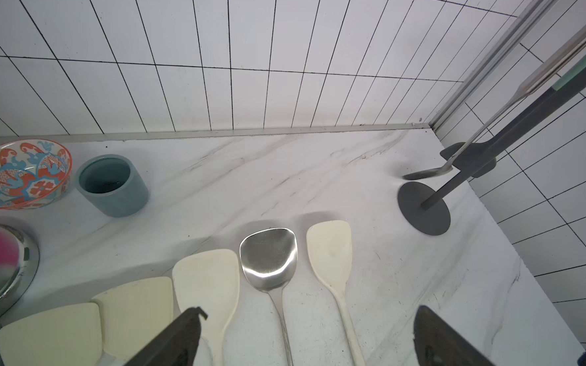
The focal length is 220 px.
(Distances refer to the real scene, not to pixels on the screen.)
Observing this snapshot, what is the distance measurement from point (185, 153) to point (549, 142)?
32.49 inches

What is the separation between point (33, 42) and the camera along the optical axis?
34.3cm

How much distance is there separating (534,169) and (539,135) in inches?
3.01

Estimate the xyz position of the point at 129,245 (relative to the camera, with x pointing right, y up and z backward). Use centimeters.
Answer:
(-26.4, -9.5, -36.4)

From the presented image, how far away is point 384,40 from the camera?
1.615ft

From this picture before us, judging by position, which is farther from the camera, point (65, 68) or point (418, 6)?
point (418, 6)

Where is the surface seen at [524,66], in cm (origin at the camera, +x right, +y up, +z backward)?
(56.7, 26.7, -53.9)

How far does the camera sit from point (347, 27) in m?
0.449

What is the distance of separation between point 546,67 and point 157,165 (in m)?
0.663

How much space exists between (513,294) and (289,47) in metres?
0.683

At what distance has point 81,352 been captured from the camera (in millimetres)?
271

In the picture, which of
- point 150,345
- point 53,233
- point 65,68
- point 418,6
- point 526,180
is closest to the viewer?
point 150,345

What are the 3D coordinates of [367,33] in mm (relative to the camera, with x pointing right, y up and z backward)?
(156, 291, -470)

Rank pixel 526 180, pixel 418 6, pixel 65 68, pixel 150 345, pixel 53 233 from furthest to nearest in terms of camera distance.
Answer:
pixel 526 180 > pixel 418 6 > pixel 65 68 > pixel 53 233 > pixel 150 345

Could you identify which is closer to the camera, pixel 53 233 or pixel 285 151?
pixel 53 233

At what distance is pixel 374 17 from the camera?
0.447 meters

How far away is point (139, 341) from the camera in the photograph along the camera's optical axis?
294 mm

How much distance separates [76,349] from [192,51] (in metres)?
0.439

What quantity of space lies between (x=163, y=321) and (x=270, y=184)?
28.1cm

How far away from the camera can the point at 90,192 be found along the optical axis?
32.6cm

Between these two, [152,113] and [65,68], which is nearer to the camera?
[65,68]

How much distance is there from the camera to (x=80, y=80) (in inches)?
15.59

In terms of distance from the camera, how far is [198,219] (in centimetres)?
40.9
